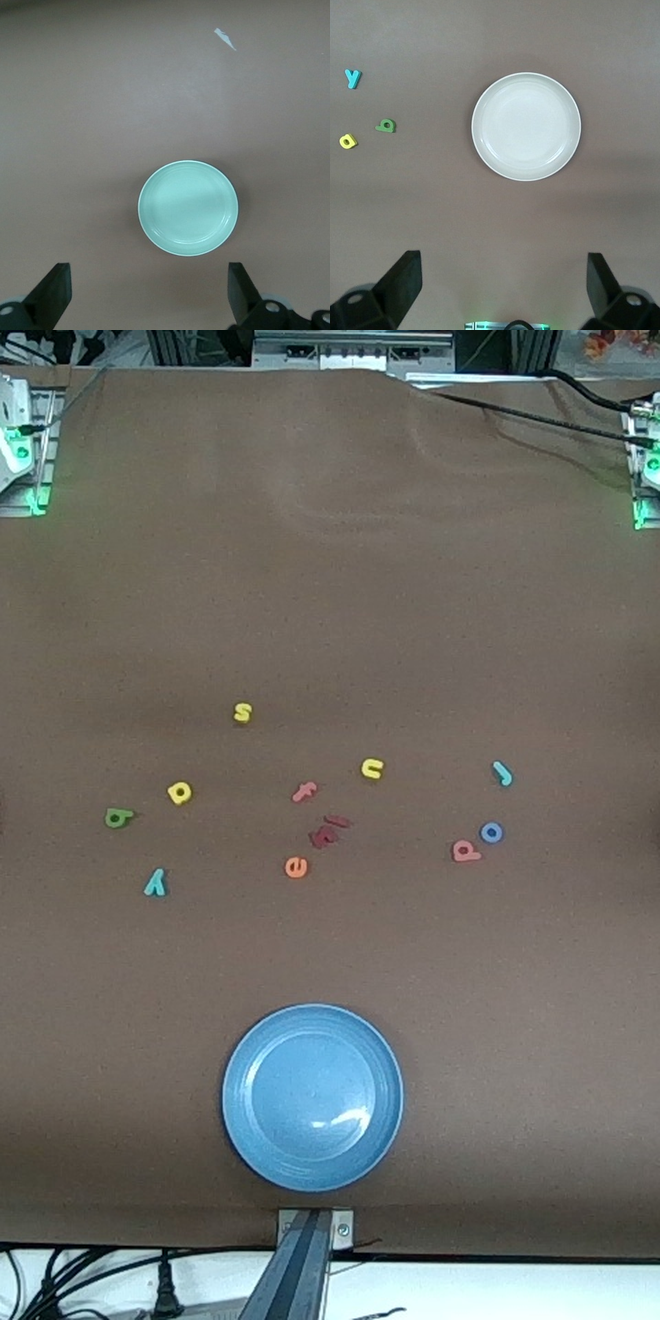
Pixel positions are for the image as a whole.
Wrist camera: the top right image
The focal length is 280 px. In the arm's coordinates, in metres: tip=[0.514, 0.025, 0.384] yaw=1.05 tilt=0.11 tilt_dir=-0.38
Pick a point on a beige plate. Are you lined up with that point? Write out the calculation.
Beige plate: pixel (526, 125)
Where the gripper would land: (514, 143)
Error right in the picture: about 0.022 m
Error up in the picture: about 0.034 m
Picture right, in the arm's axes = (cos(yaw), sin(yaw)) = (cos(1.05), sin(1.05)) = (0.498, 0.867)
Picture up, in the arm's axes = (-sin(yaw), cos(yaw)) = (-0.867, 0.498)
Move = error right * picture right + error up * picture up = 0.022 * (0.498, 0.867) + 0.034 * (-0.867, 0.498) = (-0.019, 0.036) m
Goal = tip + move = (0.514, 0.025) + (-0.019, 0.036) = (0.495, 0.061) m
Length of the move = sqrt((-0.019)^2 + 0.036^2) = 0.041 m
Lined up (within 0.02 m)? 0.041 >= 0.02, so no
